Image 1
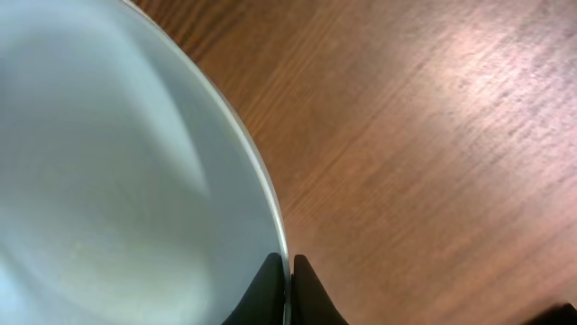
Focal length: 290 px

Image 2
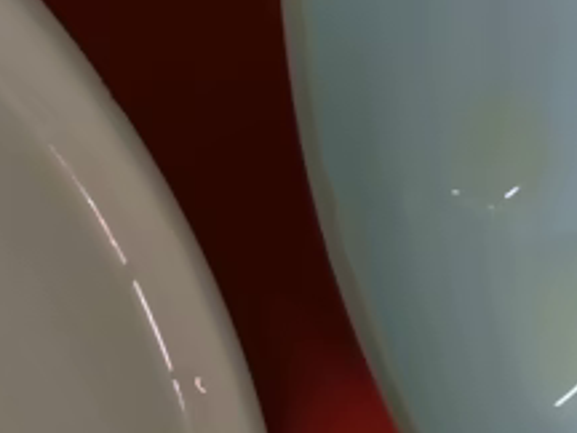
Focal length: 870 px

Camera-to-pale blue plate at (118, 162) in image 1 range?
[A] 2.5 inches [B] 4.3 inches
B
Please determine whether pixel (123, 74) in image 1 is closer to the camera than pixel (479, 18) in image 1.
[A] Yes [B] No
A
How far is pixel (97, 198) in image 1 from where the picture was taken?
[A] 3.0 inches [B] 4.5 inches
B
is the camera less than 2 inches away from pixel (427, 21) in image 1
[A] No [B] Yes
A
